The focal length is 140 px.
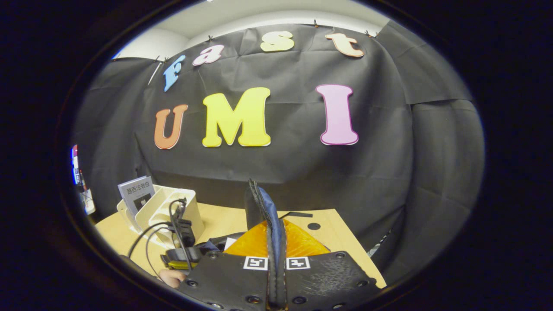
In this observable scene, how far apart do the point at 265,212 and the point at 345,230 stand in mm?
533

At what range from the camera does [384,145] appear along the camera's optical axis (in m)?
0.499

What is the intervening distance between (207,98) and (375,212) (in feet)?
3.706

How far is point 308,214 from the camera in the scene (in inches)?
26.03

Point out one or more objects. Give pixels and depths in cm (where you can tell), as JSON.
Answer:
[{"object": "white bookshelf", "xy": [173, 207]}, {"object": "light wooden table", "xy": [332, 237], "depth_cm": 46.0}, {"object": "grey book", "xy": [137, 192]}]

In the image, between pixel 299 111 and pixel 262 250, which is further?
pixel 299 111

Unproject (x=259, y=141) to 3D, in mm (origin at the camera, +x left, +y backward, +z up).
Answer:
(62, -612, 137)

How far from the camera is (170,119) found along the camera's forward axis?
0.656 meters

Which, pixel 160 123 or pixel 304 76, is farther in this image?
pixel 160 123

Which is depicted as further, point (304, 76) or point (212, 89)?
point (212, 89)

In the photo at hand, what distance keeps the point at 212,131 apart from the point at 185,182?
0.378 m

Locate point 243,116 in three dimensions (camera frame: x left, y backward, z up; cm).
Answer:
(14.3, -60.6, 27.5)

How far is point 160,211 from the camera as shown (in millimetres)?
328

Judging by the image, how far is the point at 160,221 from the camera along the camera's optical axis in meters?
0.313

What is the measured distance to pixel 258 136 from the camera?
2.000 feet

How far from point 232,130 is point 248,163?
0.195 meters

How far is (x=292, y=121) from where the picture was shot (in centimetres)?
56.7

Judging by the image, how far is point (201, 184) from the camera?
2.292 ft
